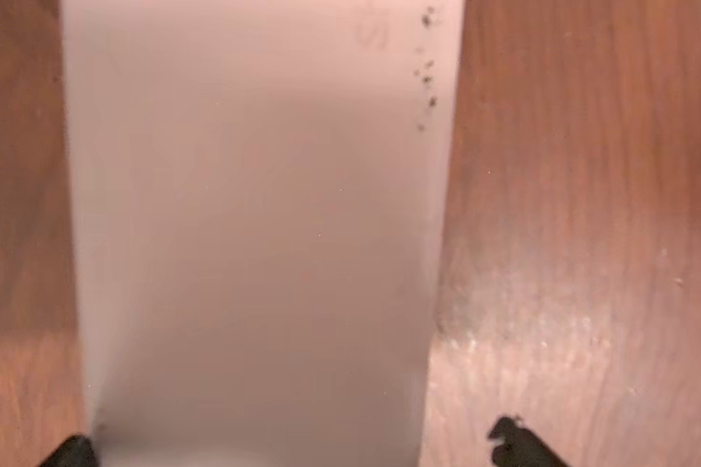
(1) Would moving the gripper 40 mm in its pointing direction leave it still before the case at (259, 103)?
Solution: no
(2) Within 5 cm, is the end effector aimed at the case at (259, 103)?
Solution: no
